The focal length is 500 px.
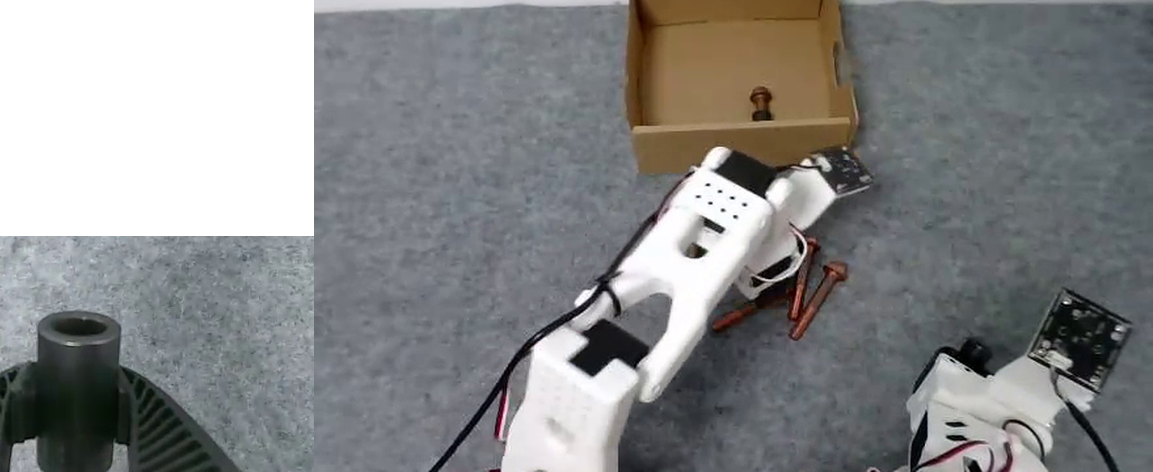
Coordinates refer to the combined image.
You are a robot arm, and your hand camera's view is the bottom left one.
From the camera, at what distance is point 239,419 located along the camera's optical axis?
223 mm

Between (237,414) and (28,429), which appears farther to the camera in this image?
(237,414)

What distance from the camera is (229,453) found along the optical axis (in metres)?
0.221

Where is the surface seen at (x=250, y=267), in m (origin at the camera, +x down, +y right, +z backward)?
(-0.040, 0.043, -0.236)

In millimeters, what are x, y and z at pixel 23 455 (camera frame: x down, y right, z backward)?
(44, -58, -222)

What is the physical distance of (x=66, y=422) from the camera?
0.121 meters

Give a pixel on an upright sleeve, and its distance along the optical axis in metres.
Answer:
(77, 364), 0.115 metres

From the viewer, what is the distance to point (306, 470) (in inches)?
8.59

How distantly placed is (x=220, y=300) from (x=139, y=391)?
11.8 cm

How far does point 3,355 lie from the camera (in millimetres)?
231

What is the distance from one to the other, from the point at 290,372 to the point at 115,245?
0.098m

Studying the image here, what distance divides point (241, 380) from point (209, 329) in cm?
2.6

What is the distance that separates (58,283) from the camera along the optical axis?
237 millimetres

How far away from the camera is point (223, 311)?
232mm

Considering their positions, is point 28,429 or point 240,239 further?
point 240,239

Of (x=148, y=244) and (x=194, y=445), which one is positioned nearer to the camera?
(x=194, y=445)

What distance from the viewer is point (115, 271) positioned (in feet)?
0.778

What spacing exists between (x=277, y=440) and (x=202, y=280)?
0.248ft
